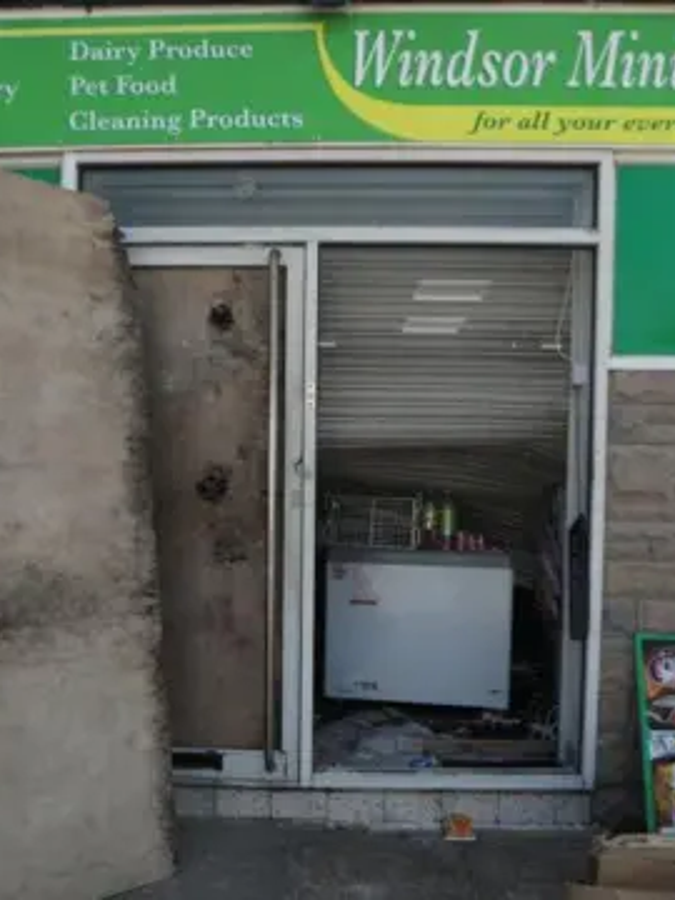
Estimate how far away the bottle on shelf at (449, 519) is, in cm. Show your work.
Edge pixels: (449, 495), (449, 550)
Real size ≈ 24.0 cm
Size in pixels = 550 − 495 = 55 px
Focal length ≈ 1050 px
Distance from the camera = focal length × real size / size in pixels = 1050 × 24.0 / 55 = 458.2 cm
